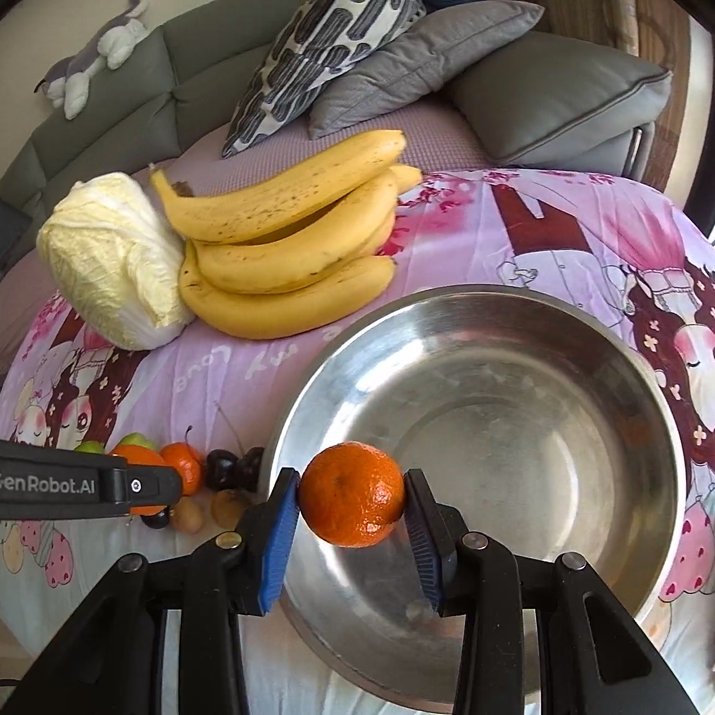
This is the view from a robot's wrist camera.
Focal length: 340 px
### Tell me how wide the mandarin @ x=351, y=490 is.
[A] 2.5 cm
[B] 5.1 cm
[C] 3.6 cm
C

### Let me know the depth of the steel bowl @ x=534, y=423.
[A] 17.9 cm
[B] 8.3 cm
A

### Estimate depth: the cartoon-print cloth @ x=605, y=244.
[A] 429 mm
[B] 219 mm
B

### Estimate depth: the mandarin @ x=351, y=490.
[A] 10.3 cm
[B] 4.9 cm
A

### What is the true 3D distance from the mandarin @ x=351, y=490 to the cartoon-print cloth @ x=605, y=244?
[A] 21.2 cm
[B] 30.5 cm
B

